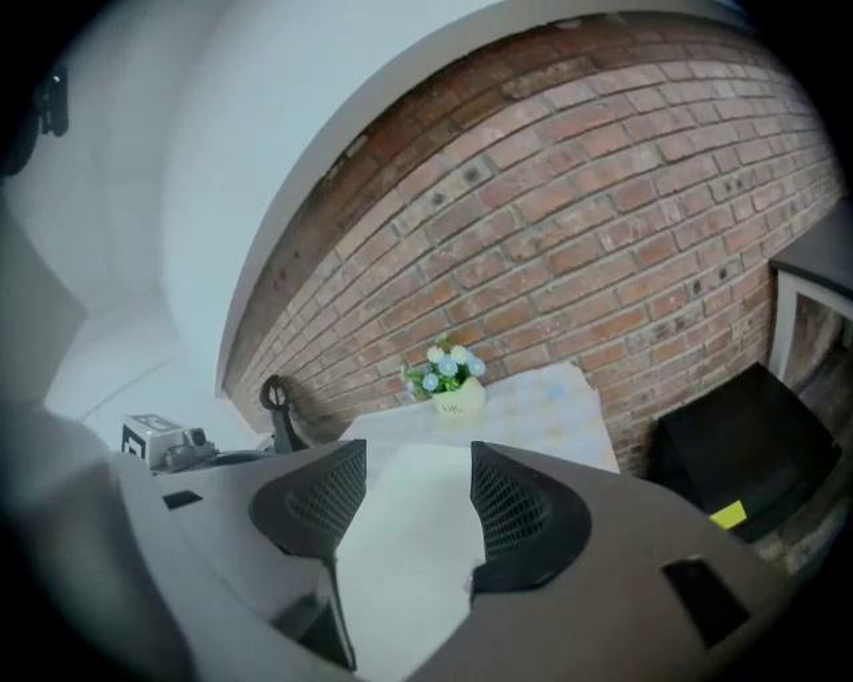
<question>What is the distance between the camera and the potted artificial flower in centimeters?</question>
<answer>41.0 cm.</answer>
